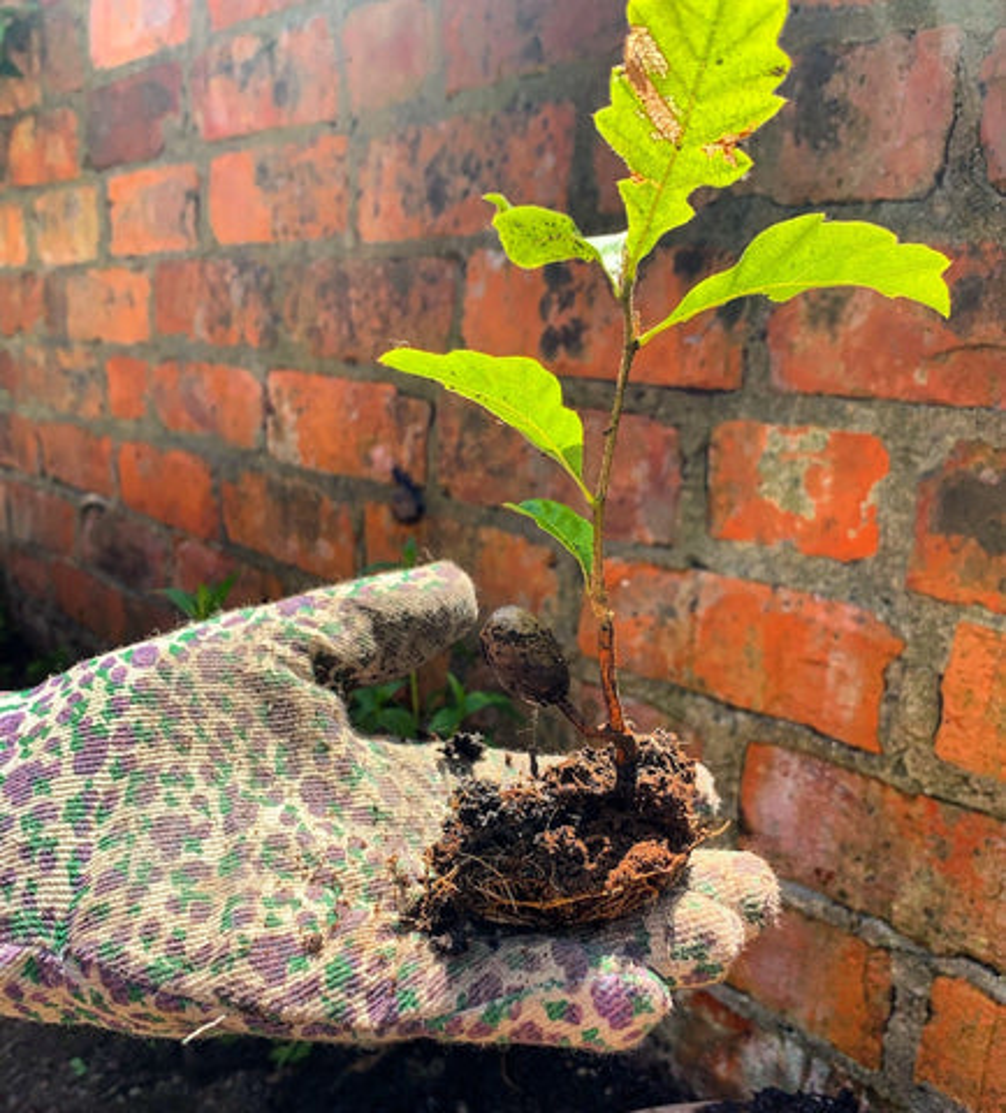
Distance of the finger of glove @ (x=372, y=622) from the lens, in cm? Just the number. 41.9
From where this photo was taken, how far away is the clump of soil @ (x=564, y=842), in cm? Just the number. 35.0
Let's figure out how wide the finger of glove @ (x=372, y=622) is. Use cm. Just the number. 3.1
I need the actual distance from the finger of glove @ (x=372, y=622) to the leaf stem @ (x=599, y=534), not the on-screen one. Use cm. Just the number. 10.7
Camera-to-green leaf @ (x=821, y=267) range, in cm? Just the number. 30.8
